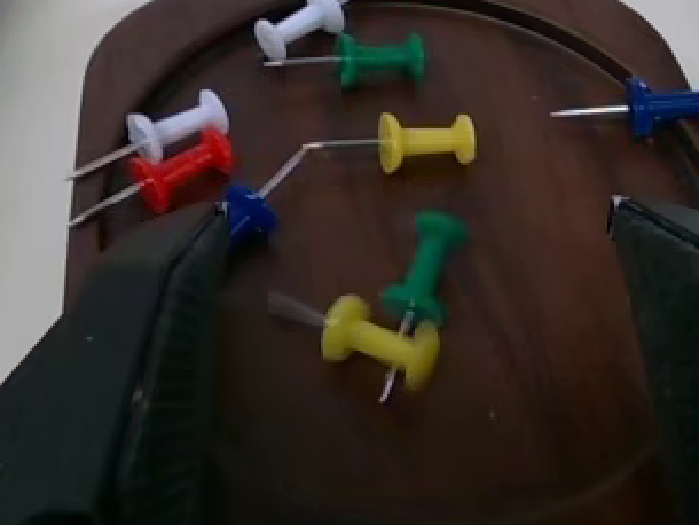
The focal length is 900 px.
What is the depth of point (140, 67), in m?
0.143
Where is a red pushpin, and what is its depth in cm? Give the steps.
Pixel: (154, 177)
Edges: (71, 218), (230, 151)
Size in the image = sqrt((230 - 71)^2 + (218 - 151)^2) = 173 px
True size ≈ 2.4 cm
Depth = focal length * true size / size in the image = 900 * 2.4 / 173 = 12.5 cm
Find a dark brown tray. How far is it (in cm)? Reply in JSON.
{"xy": [516, 468], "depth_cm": 10.6}
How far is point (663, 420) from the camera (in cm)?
9.6
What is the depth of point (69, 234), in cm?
12.3
